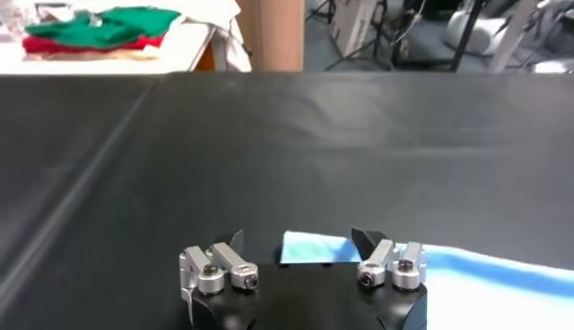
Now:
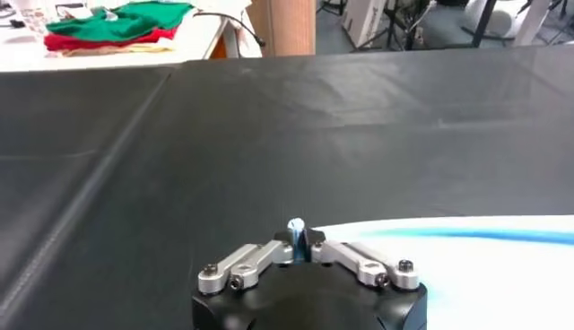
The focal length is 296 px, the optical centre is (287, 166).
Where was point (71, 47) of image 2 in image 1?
[51, 51]
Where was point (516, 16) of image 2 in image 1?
[494, 35]
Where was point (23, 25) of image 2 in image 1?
[1, 24]
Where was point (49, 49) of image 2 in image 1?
[28, 52]
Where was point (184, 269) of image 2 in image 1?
[162, 296]
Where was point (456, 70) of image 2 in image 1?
[436, 94]
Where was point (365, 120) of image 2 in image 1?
[348, 142]
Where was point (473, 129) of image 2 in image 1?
[451, 155]
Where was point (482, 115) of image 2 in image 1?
[459, 141]
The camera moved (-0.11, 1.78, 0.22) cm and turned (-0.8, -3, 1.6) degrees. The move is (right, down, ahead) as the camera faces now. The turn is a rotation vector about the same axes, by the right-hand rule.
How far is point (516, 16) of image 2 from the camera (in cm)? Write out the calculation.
In image 1: (494, 35)
Lens distortion: small
Corrected for the turn = (494, 35) rotated by (0.8, 3, -1.6) degrees = (515, 19)
Shift in y = 19 − 16 = 3 px, too small to triangulate
Estimated depth ≈ 220.3 cm
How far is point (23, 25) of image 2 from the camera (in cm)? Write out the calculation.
In image 1: (1, 24)
Lens distortion: small
Corrected for the turn = (1, 24) rotated by (0.8, 3, -1.6) degrees = (24, 33)
Shift in y = 33 − 25 = 8 px, too small to triangulate
Estimated depth ≈ 68.1 cm
